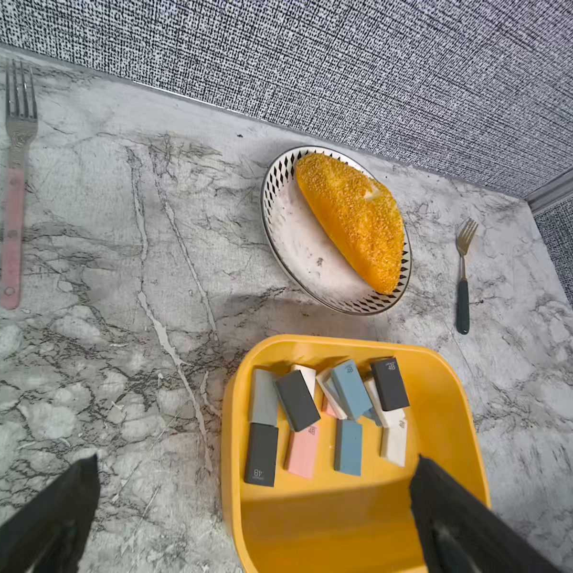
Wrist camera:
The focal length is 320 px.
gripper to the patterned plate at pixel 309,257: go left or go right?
right
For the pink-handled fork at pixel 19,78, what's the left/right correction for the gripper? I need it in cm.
left 21.6
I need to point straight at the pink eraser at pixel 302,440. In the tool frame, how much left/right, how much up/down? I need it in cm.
right 4.9, down 15.0
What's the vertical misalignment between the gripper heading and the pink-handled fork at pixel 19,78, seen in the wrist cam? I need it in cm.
up 12.0
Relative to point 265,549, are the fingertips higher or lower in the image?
higher
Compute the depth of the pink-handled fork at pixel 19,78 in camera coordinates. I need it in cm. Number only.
30.3
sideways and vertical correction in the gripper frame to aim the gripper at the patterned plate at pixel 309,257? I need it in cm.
right 7.0, down 4.4
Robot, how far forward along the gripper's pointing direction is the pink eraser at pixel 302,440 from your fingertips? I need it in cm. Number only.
13.6
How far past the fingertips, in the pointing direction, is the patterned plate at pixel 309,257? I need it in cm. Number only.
27.9
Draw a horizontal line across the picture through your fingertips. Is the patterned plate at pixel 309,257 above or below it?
above
